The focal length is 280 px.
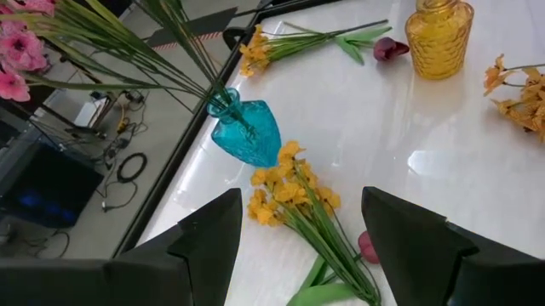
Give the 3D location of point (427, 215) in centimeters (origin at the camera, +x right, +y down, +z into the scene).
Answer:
(4.3, 1.7, 7.8)

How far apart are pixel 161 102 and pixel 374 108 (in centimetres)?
269.3

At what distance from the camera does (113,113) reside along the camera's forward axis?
309.4cm

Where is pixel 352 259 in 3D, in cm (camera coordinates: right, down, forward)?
(7.9, 10.6, 28.1)

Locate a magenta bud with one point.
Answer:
[367,246]

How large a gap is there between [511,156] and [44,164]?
2.815 meters

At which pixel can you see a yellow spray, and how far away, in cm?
(292, 191), 31.9 cm

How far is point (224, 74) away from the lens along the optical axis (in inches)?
24.23

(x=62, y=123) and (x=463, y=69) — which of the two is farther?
(x=62, y=123)

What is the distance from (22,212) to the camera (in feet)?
6.623

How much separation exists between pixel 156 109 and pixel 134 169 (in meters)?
0.708

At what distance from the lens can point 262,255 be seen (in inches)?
13.75

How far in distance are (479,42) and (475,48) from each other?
0.036 feet

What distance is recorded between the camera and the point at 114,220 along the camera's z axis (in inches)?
79.97

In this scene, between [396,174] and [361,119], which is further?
[361,119]

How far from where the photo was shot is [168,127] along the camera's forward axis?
241.4cm

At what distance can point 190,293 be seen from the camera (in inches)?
2.43

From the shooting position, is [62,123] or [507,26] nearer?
[507,26]

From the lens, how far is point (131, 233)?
454mm
